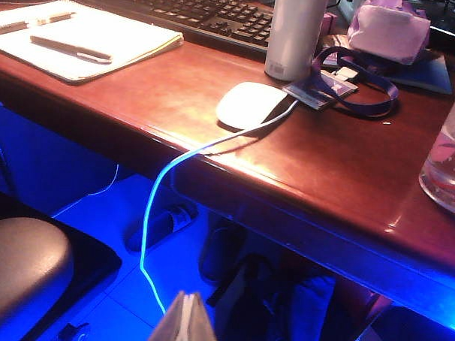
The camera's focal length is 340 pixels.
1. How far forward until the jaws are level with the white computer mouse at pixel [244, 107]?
31.2 cm
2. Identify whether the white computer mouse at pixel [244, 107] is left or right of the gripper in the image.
Right
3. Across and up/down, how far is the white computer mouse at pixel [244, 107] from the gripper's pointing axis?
3.2 cm right and 5.7 cm down
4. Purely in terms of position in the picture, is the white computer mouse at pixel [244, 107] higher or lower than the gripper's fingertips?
Higher
